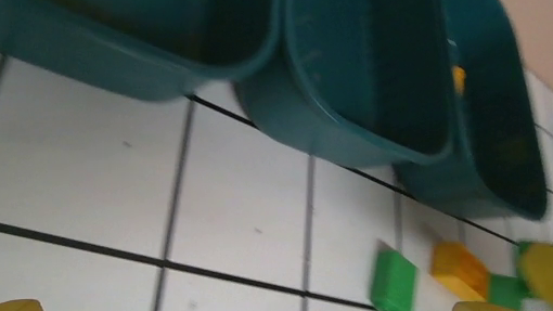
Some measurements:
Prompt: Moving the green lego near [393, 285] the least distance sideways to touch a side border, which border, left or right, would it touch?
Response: Right.

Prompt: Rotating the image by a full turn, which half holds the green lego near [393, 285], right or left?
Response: Right.

